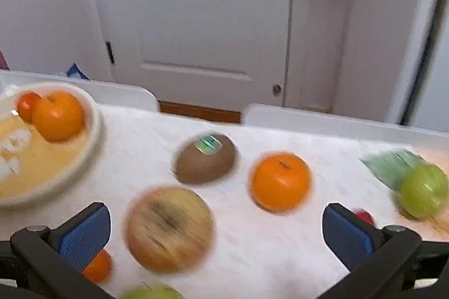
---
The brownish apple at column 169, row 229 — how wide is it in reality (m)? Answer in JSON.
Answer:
{"estimate_m": 0.070}
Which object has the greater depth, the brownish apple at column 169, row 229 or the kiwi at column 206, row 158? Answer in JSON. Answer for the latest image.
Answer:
{"estimate": "kiwi"}
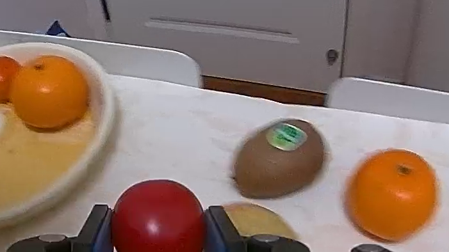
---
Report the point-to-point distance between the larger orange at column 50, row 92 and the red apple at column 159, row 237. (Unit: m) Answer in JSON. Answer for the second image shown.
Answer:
{"estimate_m": 0.236}
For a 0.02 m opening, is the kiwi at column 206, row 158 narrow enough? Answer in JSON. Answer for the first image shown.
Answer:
{"estimate": false}
